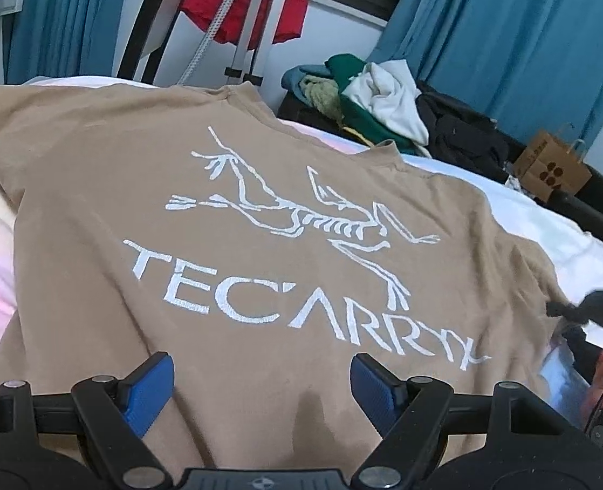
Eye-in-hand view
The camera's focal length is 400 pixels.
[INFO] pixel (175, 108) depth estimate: 0.40 m
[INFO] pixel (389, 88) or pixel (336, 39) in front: Pixel (389, 88)
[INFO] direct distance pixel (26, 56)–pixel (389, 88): 1.54 m
